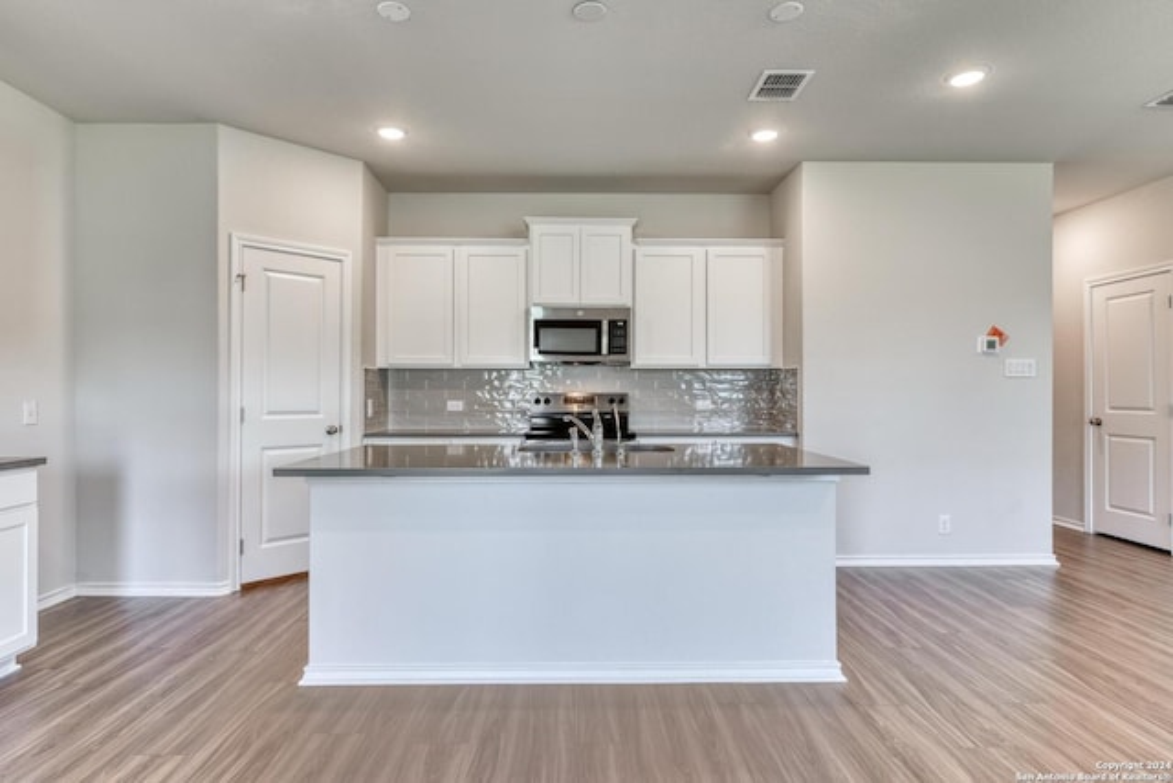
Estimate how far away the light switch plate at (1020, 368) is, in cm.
398.4
